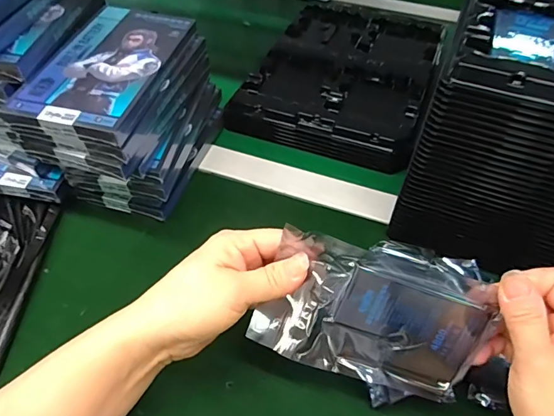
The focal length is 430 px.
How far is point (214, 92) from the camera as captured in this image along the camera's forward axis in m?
0.495

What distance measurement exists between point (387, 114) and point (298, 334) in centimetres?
35.8

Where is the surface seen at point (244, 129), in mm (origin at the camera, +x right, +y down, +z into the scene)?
(-39, -94, 519)

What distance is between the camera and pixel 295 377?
323 millimetres

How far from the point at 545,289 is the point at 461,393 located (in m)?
0.110

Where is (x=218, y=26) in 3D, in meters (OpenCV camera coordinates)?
(-0.113, -0.350, 0.833)

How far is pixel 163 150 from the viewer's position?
39.7 cm

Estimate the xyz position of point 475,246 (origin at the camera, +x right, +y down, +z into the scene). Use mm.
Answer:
(173, 34, 372)

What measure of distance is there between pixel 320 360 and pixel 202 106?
0.977 feet

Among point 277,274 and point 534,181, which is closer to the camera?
point 277,274

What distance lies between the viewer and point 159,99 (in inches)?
14.46

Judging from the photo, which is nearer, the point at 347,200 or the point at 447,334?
the point at 447,334

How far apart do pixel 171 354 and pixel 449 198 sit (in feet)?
0.808

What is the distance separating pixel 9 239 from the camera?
1.333ft

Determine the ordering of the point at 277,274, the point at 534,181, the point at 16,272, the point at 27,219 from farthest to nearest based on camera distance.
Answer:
the point at 27,219 > the point at 16,272 > the point at 534,181 > the point at 277,274

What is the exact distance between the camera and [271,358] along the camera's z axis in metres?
0.333

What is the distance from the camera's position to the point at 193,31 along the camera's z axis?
41.2 centimetres

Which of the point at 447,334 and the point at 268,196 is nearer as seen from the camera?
the point at 447,334

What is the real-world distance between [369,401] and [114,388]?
17.2 centimetres

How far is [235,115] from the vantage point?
512 millimetres

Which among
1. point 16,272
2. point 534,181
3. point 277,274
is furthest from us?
point 16,272

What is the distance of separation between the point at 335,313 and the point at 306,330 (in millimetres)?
23

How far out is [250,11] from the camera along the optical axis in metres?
0.805
